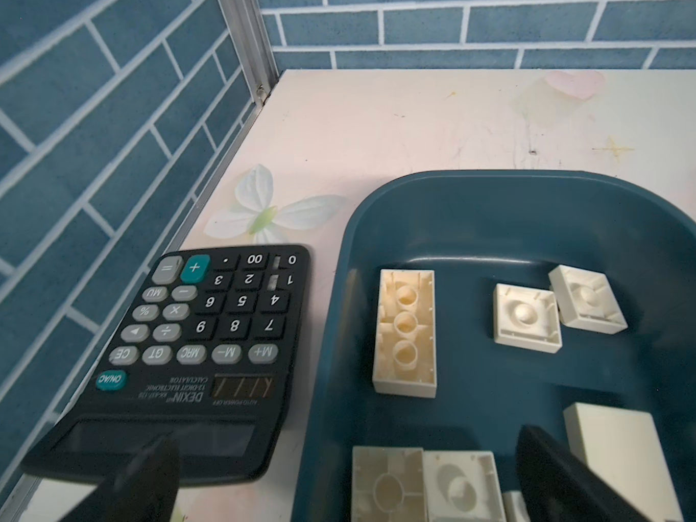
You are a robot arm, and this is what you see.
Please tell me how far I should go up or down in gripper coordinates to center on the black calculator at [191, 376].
Down 5.8 cm

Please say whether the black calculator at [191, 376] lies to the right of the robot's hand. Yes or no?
No

